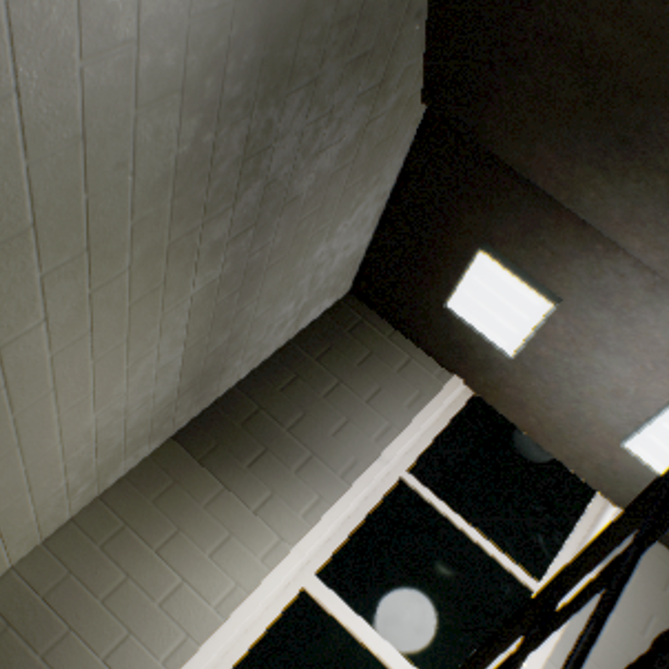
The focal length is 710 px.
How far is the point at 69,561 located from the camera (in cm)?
325

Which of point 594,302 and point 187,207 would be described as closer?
point 187,207

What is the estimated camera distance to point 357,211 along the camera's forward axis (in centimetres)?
382

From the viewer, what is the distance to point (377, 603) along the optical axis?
3698 mm

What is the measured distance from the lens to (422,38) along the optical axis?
3042 mm

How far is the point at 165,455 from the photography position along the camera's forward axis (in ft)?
12.1

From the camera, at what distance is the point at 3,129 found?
5.14ft

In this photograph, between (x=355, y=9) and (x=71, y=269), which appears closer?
(x=71, y=269)

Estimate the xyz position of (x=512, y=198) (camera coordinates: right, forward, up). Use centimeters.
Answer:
(88, 359, 66)

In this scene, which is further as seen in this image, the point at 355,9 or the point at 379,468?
the point at 379,468

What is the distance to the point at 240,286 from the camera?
3.20 m

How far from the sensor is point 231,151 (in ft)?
7.86

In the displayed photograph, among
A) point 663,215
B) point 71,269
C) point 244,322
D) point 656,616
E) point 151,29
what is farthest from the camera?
point 656,616

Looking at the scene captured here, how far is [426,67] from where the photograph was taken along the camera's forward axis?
3.24m

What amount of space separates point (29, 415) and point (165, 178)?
0.96m

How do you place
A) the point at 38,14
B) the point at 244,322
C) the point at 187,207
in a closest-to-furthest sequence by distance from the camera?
the point at 38,14, the point at 187,207, the point at 244,322

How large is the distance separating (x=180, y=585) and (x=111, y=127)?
2279 millimetres

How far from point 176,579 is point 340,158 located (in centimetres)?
210

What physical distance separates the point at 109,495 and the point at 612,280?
2691 millimetres

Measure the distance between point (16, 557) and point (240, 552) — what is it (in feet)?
3.41

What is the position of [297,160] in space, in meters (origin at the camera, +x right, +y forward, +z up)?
(-0.15, 2.84, 0.67)

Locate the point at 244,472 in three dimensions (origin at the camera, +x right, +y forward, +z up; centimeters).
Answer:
(-48, 375, -76)

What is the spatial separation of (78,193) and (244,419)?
2.22m
